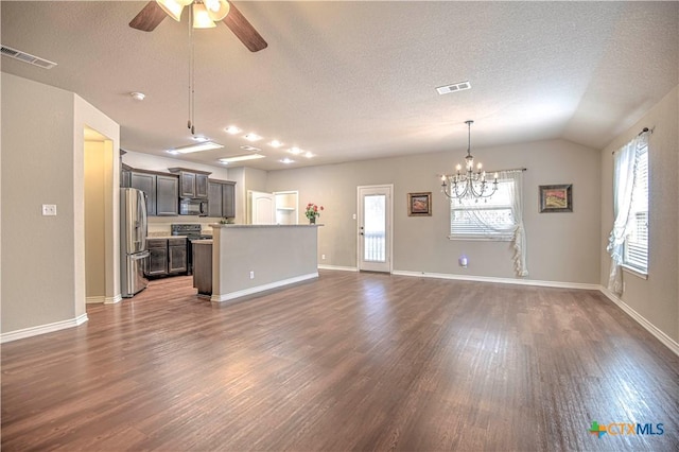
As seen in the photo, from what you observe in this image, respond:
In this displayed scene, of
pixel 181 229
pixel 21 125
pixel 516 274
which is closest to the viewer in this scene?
pixel 21 125

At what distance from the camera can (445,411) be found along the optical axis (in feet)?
6.45

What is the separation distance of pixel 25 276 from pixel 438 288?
220 inches

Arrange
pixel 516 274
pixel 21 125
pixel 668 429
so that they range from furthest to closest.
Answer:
pixel 516 274 > pixel 21 125 > pixel 668 429

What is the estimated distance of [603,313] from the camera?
13.5 ft

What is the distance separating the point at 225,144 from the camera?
608cm

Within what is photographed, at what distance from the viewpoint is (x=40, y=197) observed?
3.35m

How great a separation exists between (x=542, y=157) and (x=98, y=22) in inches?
257

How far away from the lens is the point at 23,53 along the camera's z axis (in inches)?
108

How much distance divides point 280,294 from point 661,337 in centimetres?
463

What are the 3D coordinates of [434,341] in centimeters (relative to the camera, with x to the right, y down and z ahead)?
(94, 114, 313)

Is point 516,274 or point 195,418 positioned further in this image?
point 516,274

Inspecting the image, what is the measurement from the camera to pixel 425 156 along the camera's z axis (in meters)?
6.94

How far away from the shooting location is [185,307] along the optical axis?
4.41 meters

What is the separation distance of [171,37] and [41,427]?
9.15 ft

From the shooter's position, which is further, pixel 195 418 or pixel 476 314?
pixel 476 314

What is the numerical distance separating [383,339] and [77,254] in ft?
11.8

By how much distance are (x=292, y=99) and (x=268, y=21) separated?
1.49 metres

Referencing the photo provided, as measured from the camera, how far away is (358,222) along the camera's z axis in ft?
25.6

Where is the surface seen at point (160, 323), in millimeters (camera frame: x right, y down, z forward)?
(-2083, 1131, 3686)

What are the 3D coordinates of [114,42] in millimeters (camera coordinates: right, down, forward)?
(-1871, -1518, 2625)

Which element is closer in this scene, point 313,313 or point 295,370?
point 295,370

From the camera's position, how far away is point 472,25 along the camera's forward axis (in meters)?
2.39
